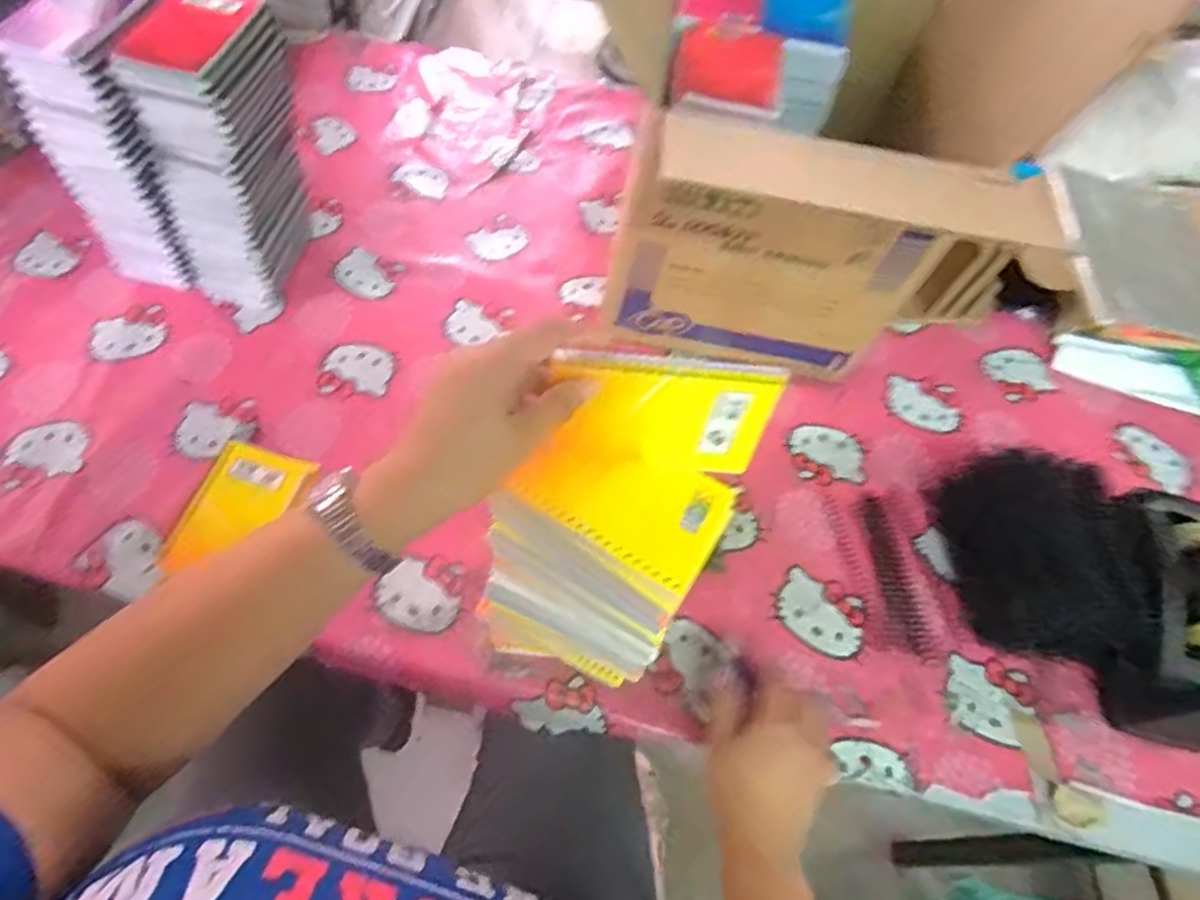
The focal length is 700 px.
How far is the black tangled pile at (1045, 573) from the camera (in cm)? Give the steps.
Edge pixels: (945, 549), (1158, 549)
Actual span: about 20.0 cm
Span in pixels = 1158 - 945 = 213 px
Depth = focal length * actual span / span in pixels = 700 * 20.0 / 213 = 65.7 cm
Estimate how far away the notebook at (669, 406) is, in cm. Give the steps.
Edge pixels: (549, 376), (779, 403)
Actual span: about 13.5 cm
Span in pixels = sqrt((779 - 549)^2 + (403 - 376)^2) = 232 px
Depth = focal length * actual span / span in pixels = 700 * 13.5 / 232 = 40.7 cm
